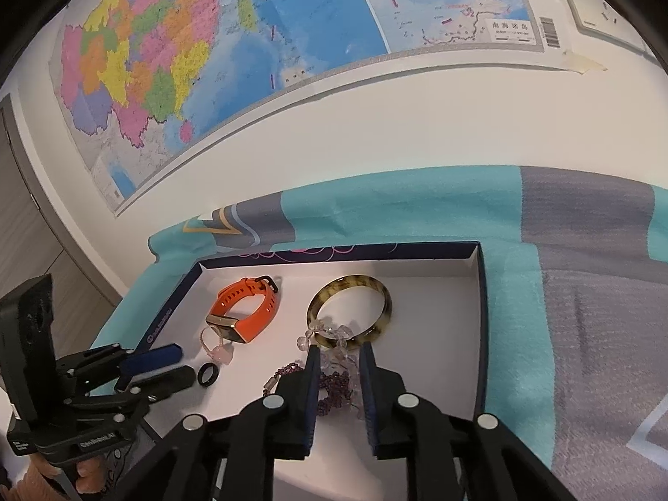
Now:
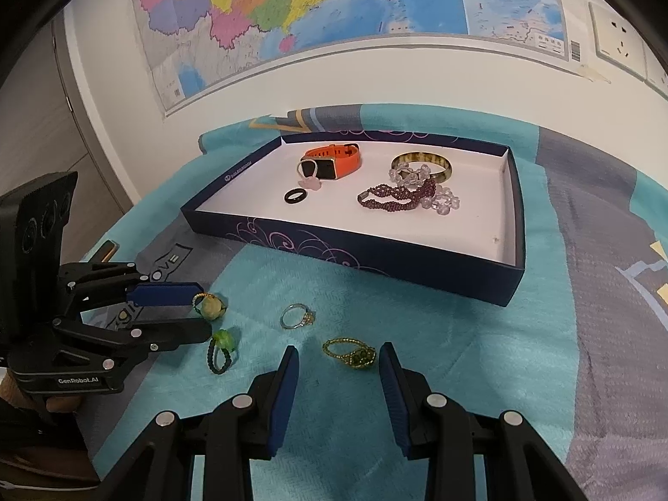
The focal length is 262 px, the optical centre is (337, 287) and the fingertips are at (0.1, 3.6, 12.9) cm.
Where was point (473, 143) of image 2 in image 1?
[421, 247]
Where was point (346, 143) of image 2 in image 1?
[258, 275]
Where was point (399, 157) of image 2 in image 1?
[321, 294]
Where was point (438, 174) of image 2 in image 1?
[366, 332]
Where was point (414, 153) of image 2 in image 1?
[341, 280]
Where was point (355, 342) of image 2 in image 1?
out of view
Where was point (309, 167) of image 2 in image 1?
[211, 335]
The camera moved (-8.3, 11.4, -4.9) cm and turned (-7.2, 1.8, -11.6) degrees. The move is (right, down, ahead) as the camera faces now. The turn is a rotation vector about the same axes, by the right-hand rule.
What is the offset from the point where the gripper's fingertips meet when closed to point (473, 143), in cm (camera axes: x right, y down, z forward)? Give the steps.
Match in image 1: (421, 247)
Lens distortion: too large to triangulate
Depth by eye ≈ 21.5 cm
Right of the camera ≈ 14.2 cm
Down from the camera ≈ -15.0 cm
Offset = (right, down, depth) − fingertips = (14.2, -15.0, 21.5) − (0.1, 3.6, 12.9) = (14.1, -18.6, 8.6) cm
Is that point where the fingertips would close? no
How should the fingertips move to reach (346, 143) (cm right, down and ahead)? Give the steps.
Match in image 1: (258, 275)
Lens distortion: large, but it has little effect on this depth
Corrected for the turn = (258, 275) rotated by (7.2, -1.8, 11.6) degrees = (255, 225)
Shift in x = 255 − 346 = -91 px
Pixels from centre = 255 − 337 = -82 px
Depth = (focal length × move right − pixels from centre × move ahead) ÷ shift = (262 × (-8.3) − (-82) × (-4.9)) ÷ (-91) = (-2174.6 − 401.8) ÷ (-91) = -2576.4 ÷ (-91) = 28.3 cm
Right of the camera ≈ 1.0 cm
Down from the camera ≈ -17.5 cm
Offset = (right, down, depth) − fingertips = (1.0, -17.5, 28.3) − (0.1, 3.6, 12.9) = (0.9, -21.1, 15.4) cm
Is that point where the fingertips would close? no
